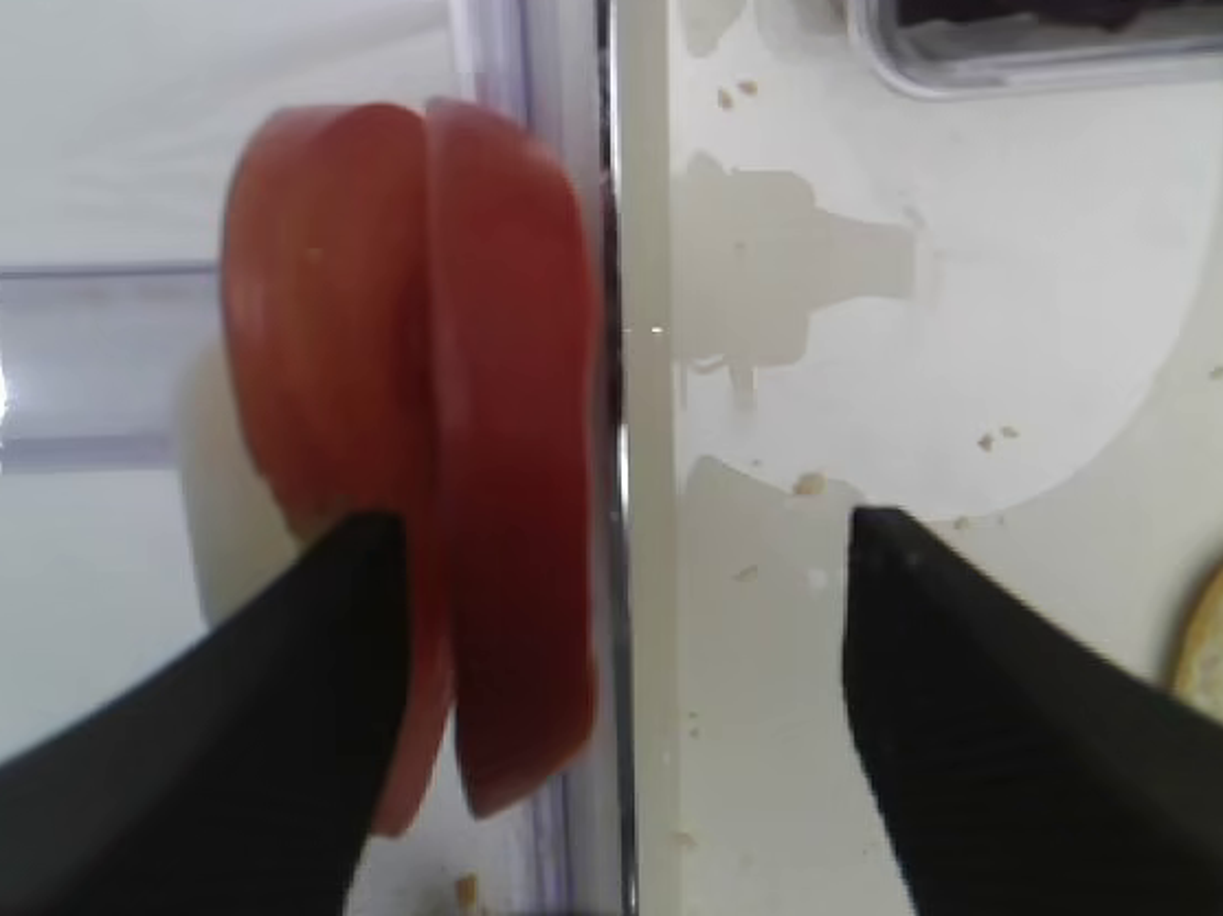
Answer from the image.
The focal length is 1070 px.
Q: Compute the real length of the red tomato slice at x=512, y=273.
A: Roughly 0.076m.
Q: How wide must the gripper open to fit around the red tomato slice at x=512, y=273?
A: Somewhere near 0.015m.
Q: From the camera, how far is the red tomato slice at x=512, y=273?
A: Looks like 0.107m.
